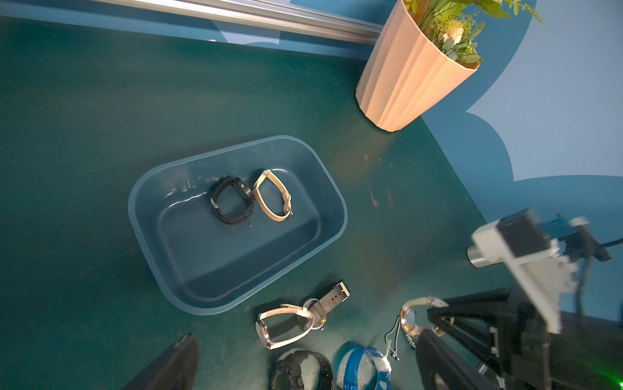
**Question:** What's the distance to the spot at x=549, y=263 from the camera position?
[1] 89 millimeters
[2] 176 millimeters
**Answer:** [2] 176 millimeters

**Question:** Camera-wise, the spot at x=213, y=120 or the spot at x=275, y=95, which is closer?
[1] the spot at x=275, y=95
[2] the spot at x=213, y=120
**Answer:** [2] the spot at x=213, y=120

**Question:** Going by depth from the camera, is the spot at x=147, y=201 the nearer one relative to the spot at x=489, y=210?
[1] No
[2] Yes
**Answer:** [2] Yes

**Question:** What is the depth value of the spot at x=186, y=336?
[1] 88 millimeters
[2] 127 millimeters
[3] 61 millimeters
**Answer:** [1] 88 millimeters

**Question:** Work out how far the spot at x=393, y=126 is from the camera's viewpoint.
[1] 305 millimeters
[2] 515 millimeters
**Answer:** [2] 515 millimeters

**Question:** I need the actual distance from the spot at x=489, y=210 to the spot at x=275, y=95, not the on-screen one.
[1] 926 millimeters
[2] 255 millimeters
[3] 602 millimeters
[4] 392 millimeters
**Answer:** [3] 602 millimeters

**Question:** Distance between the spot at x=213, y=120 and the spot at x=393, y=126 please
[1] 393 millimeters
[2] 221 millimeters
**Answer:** [1] 393 millimeters

